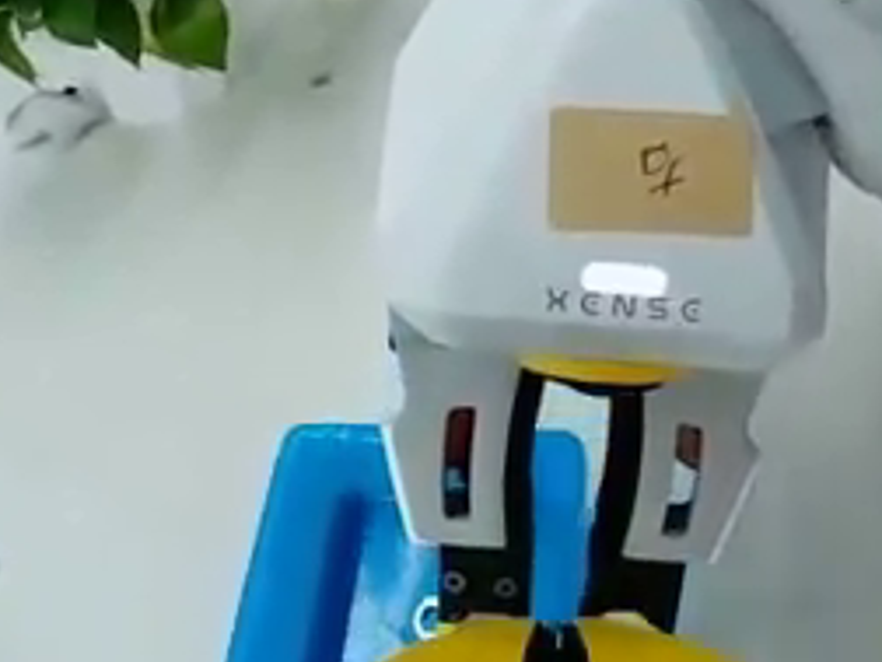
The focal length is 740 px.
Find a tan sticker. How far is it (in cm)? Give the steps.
Location: (631, 169)
Opposite edges: (552, 168), (755, 176)
Size in the image = sqrt((755 - 552)^2 + (176 - 168)^2) = 203 px
Actual size ≈ 2.6 cm
Distance from the camera = focal length * actual size / size in the image = 740 * 2.6 / 203 = 9.5 cm
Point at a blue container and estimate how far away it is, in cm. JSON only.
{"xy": [337, 597], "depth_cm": 28.3}
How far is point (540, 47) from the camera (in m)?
0.095
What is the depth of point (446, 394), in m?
0.161
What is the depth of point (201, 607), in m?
0.284
